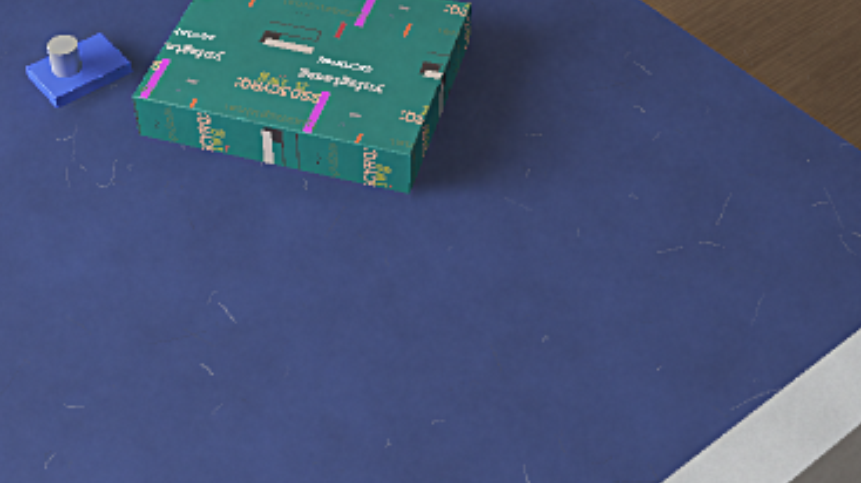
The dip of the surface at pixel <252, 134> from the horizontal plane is 89 deg.
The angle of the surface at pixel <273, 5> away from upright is 90 deg.
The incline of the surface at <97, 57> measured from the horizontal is 0 deg.
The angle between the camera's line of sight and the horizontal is 49 deg.
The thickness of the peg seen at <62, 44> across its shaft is 22 millimeters.
